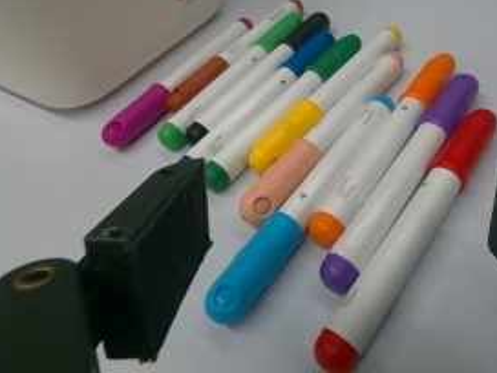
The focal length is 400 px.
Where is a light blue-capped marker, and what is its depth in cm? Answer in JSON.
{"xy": [254, 267], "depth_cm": 15.5}
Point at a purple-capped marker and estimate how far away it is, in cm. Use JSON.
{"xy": [390, 183], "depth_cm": 17.7}
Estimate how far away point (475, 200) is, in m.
0.18
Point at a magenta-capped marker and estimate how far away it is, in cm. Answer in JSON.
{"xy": [137, 117], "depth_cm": 23.7}
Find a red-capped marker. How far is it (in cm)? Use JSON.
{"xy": [408, 236], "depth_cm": 15.8}
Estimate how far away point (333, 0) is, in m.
0.33
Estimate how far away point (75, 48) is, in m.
0.24
